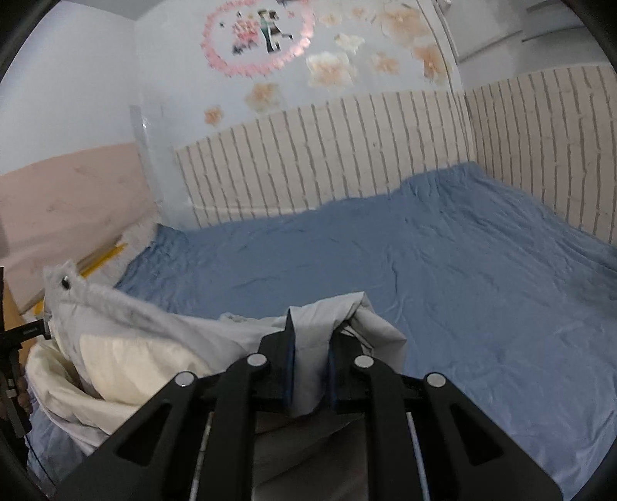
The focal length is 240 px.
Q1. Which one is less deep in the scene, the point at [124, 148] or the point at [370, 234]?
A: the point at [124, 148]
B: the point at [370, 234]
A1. B

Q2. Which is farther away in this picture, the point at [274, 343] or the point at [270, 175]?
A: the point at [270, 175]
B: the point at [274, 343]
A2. A

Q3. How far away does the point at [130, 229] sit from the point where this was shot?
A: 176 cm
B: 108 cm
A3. B

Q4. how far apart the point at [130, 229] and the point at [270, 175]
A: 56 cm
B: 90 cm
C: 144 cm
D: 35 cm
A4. B

